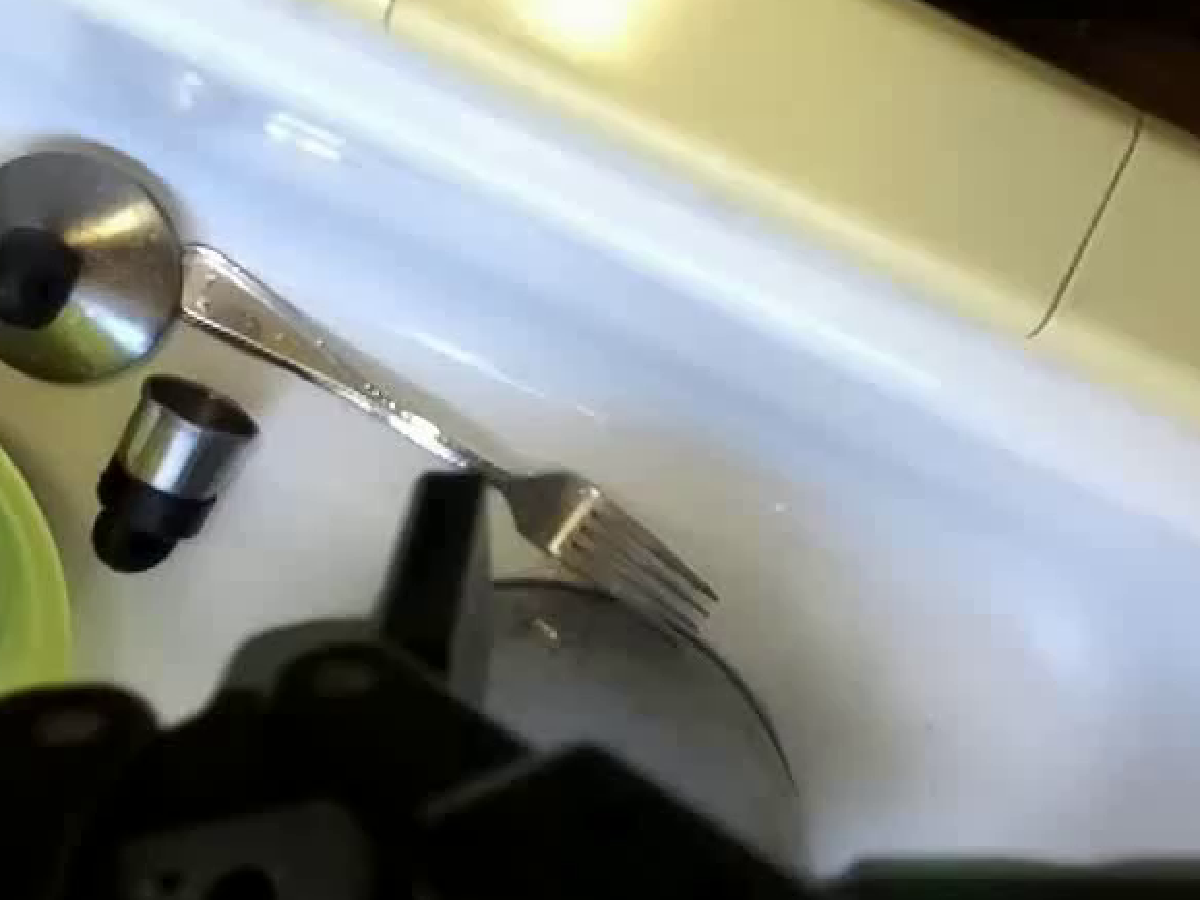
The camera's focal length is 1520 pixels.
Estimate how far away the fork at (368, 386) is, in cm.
50.2
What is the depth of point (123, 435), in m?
0.501
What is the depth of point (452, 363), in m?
0.500
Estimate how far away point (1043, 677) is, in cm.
51.6
